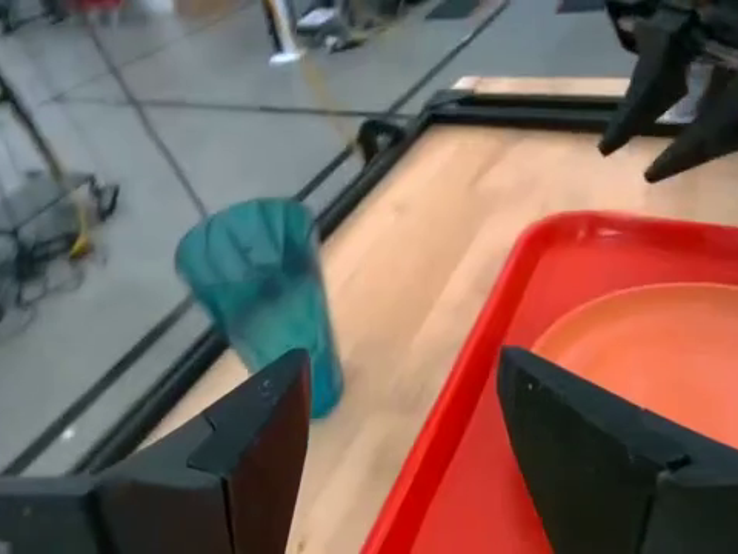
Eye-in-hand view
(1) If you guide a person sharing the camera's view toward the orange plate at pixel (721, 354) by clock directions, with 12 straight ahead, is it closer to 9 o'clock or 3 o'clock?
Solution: 3 o'clock
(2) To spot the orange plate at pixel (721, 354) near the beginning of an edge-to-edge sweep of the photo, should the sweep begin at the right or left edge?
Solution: right
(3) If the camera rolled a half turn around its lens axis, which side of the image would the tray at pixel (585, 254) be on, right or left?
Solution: left
